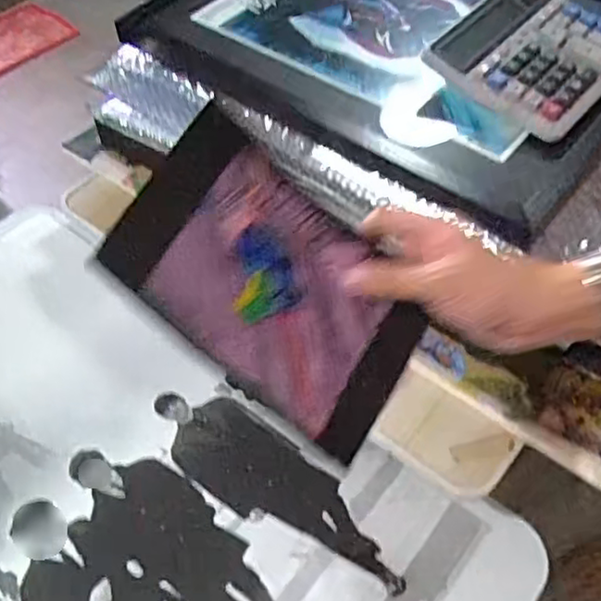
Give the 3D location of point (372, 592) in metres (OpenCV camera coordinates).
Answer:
(0.064, 0.262, 0.616)

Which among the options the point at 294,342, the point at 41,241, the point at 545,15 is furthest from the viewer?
the point at 41,241

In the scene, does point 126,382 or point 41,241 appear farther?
point 41,241

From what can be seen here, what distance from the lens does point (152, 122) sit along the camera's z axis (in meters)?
0.766

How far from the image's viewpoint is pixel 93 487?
2.215 feet

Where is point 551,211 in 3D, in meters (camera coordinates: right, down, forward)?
(0.233, -0.083, 0.634)

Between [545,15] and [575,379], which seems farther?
[545,15]

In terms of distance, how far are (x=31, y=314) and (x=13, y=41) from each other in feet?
6.350

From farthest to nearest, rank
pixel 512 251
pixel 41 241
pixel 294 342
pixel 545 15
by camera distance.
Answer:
pixel 41 241
pixel 545 15
pixel 512 251
pixel 294 342

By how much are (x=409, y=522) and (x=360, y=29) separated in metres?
0.536

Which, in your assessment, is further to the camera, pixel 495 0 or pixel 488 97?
pixel 495 0

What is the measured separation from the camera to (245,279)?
403 mm

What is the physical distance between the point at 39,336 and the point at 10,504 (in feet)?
0.707

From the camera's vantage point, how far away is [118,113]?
815 millimetres

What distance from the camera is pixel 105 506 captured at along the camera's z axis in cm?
66.7

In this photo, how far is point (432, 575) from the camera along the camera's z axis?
24.63 inches

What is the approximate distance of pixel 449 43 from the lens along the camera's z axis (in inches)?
26.36

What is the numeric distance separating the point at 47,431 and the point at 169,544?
0.614 feet

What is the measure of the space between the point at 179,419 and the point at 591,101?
525 mm

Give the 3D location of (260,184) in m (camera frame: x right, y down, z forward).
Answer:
(-0.025, -0.071, 0.411)

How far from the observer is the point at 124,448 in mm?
700

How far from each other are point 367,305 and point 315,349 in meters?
0.046

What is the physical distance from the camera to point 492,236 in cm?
61.4
